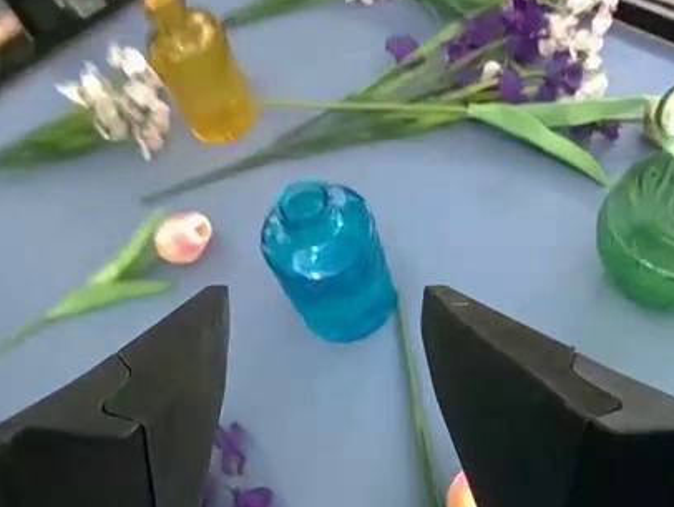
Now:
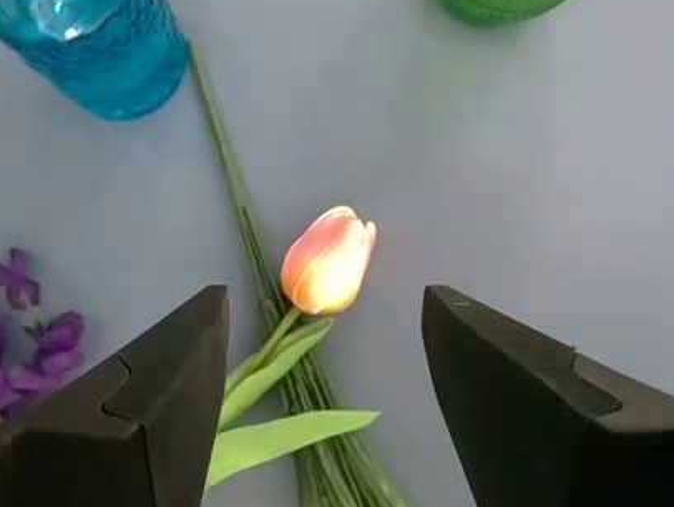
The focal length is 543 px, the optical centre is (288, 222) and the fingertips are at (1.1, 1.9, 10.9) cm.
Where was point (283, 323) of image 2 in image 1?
out of view
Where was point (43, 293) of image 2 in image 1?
[248, 466]
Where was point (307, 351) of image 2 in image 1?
out of view
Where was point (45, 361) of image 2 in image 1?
out of view
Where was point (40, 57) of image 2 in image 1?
[295, 286]
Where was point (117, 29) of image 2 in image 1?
[351, 276]
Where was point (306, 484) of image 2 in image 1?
out of view
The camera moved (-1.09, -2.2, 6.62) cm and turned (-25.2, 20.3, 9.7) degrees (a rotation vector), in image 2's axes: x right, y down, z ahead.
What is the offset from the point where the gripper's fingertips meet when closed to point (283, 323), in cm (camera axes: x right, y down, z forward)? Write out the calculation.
Match in image 1: out of view, so can't triangulate
Estimated depth ≈ 23.6 cm
Right of the camera = (x - centre x) × depth / focal length = (283 - 288) × 23.6 / 543 = -0.2 cm
Down from the camera = (y - centre y) × depth / focal length = (323 - 222) × 23.6 / 543 = 4.4 cm
From the fingertips = (right, down, depth) - fingertips = (-0.2, 4.4, 23.6) - (1.1, 1.9, 10.9) = (-1.3, 2.5, 12.7) cm
Between the fingers? no
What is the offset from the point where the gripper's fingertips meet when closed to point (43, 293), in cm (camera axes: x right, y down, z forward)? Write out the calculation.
Match in image 1: (248, 466)
Lens distortion: small
Without the rotation = (248, 466) rotated by (25.2, -20.3, -9.7) degrees = (75, 239)
Shift in y = 239 - 293 = -54 px
Pixels from centre = 239 - 222 = 17 px
Depth = (focal length × move down - pixels from centre × move ahead) / shift = (543 × (-2.2) - 17 × 6.62) / (-54) = (-1194.6 - 112.54) / (-54) = -1307.14 / (-54) = 24.2 cm
Right of the camera = (x - centre x) × depth / focal length = (43 - 288) × 24.2 / 543 = -10.9 cm
Down from the camera = (y - centre y) × depth / focal length = (293 - 222) × 24.2 / 543 = 3.2 cm
From the fingertips = (right, down, depth) - fingertips = (-10.9, 3.2, 24.2) - (1.1, 1.9, 10.9) = (-12.0, 1.3, 13.3) cm
Between the fingers? no
